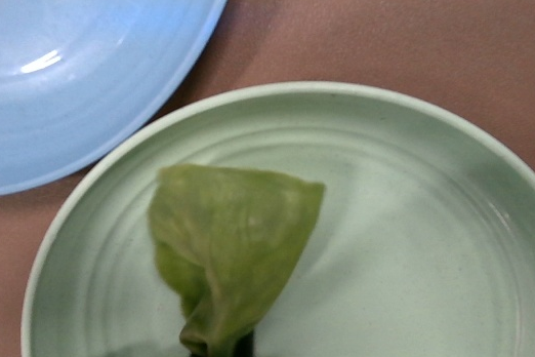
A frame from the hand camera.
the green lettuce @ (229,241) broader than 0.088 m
Nope.
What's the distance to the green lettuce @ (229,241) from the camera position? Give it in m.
That's 0.126 m.
